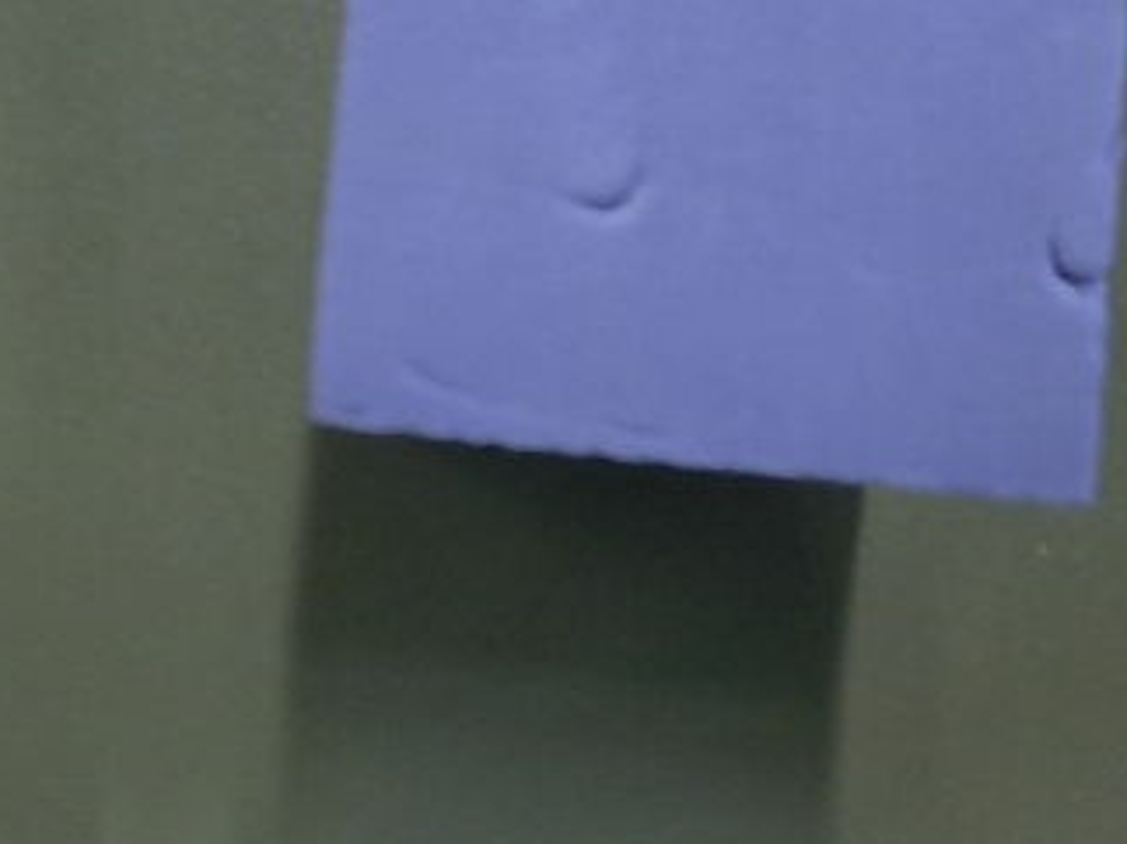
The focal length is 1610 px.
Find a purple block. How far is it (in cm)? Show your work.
Pixel: (733, 134)
Endpoints: (346, 42), (1123, 119)
Size in the image = √((1123 - 346)² + (119 - 42)²) = 781 px
Physical size ≈ 6.1 cm
Distance = focal length · physical size / size in the image = 1610 · 6.1 / 781 = 12.6 cm
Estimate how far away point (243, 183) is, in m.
0.185
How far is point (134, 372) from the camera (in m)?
0.185
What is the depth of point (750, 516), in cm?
18.5
